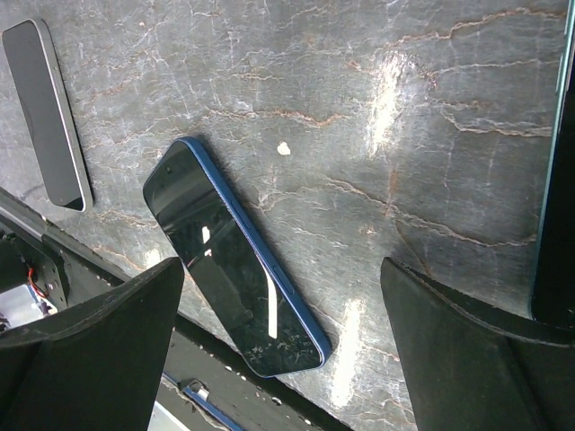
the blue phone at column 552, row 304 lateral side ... right
